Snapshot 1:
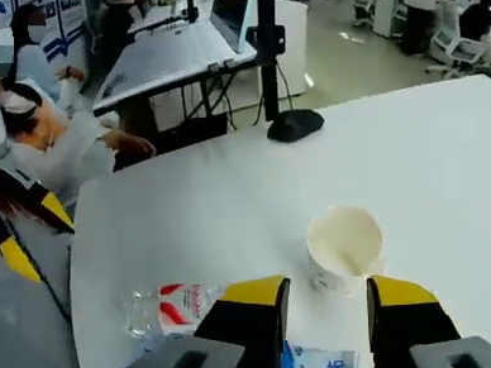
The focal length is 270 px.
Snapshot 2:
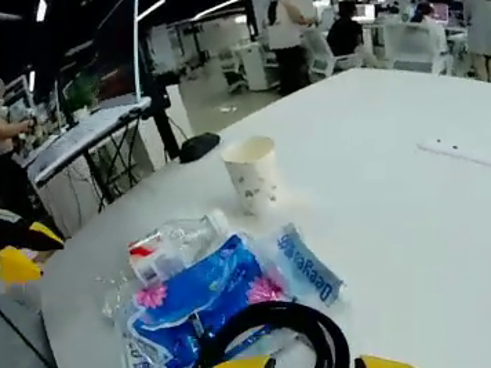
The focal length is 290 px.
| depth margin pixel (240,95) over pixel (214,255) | 3848 mm. |
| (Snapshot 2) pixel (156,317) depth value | 224 mm. |
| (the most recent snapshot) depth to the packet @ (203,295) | 242 mm. |
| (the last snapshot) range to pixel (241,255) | 243 mm. |
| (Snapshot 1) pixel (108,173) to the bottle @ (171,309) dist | 324 mm. |
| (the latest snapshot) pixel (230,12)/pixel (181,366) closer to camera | Pixel (181,366). |
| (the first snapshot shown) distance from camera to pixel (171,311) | 216 mm. |
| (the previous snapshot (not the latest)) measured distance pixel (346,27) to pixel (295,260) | 4305 mm. |
